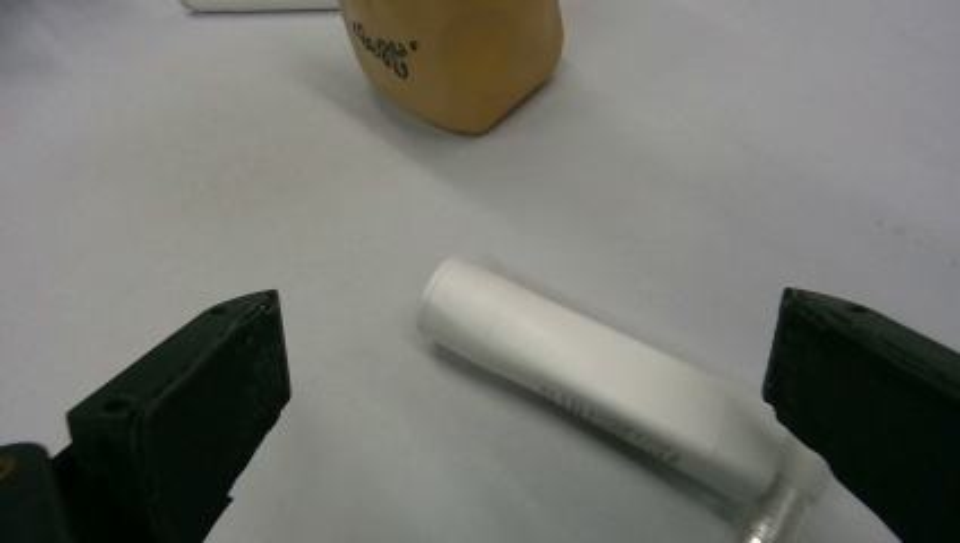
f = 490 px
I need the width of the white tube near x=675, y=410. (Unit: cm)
It measures about 2.1 cm.
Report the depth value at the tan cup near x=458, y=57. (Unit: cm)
Depth: 15.6 cm.
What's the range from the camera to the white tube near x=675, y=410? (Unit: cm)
Looks like 10.6 cm.
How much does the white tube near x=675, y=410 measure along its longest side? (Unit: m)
About 0.100 m.
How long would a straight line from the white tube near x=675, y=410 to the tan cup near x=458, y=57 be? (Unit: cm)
About 12.1 cm, straight-line.
